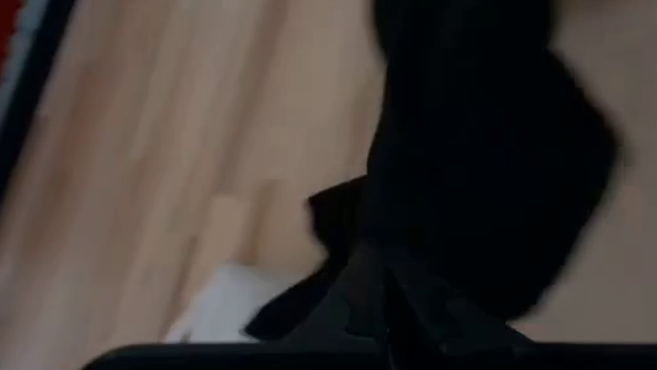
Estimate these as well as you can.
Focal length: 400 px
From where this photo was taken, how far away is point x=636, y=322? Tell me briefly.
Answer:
0.343 meters from the camera.
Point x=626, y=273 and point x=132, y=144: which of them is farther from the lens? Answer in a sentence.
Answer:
Point x=132, y=144 is more distant.
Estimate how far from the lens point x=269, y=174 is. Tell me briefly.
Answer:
0.434 meters, roughly.
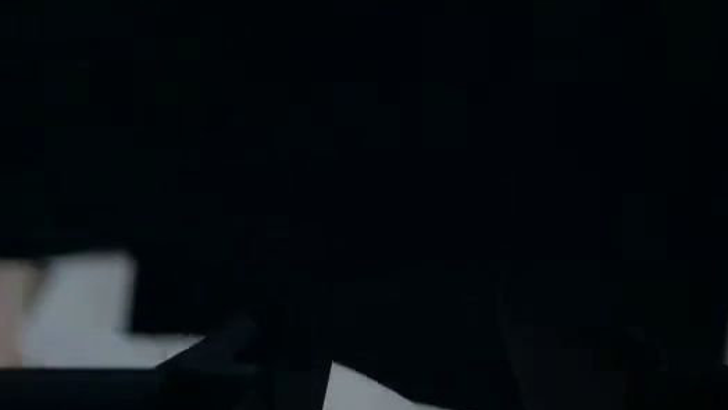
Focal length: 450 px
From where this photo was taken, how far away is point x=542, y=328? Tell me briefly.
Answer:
0.081 meters from the camera.
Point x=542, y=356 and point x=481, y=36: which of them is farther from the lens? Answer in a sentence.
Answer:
Point x=481, y=36 is more distant.
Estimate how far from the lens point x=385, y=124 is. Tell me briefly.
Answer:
0.231 meters, roughly.
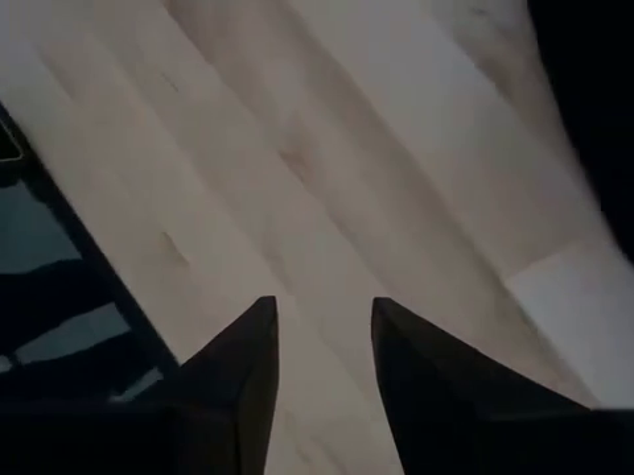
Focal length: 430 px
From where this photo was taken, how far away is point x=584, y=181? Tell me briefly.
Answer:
0.177 meters from the camera.
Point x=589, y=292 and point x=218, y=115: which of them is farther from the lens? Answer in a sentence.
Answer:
Point x=218, y=115 is more distant.
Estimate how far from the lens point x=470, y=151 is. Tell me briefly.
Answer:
0.190 meters, roughly.
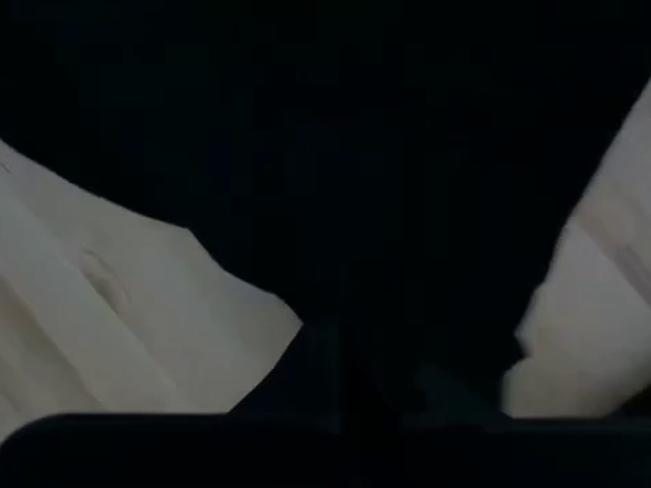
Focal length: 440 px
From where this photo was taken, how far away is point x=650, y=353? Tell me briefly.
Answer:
0.252 meters from the camera.
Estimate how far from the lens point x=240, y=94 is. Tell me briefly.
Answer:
0.248 meters, roughly.
